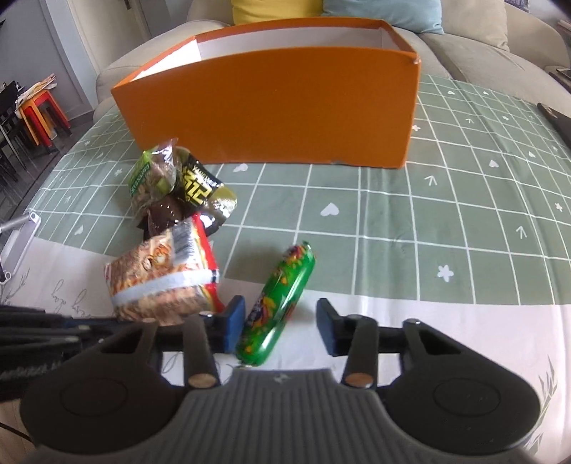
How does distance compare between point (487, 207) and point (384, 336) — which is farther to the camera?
point (487, 207)

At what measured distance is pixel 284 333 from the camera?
0.543 ft

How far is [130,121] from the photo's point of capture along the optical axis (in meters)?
0.237

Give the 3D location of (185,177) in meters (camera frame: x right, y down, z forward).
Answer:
(-0.076, -0.050, 0.197)

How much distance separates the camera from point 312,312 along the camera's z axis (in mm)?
171

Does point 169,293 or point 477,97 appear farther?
point 477,97

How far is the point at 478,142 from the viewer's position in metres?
0.251

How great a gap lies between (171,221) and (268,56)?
15.1cm

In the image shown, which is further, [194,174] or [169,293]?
[194,174]

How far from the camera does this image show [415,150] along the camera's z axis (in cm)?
25.0

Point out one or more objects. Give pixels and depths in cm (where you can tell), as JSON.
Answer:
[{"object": "dark remote", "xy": [557, 118]}, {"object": "open orange box", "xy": [278, 107], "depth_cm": 20.6}, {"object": "green sausage-shaped snack", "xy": [278, 303], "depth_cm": 13.9}, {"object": "green checked cloth", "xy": [428, 214], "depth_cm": 20.1}]

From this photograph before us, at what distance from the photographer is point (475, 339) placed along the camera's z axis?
0.454 ft

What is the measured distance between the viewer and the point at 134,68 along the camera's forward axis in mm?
576

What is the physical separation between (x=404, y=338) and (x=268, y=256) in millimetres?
136

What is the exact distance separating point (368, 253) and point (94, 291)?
24.3 centimetres

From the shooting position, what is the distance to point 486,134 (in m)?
0.260

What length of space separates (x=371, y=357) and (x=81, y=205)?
0.377 m

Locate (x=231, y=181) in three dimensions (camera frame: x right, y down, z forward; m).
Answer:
(-0.050, -0.059, 0.256)
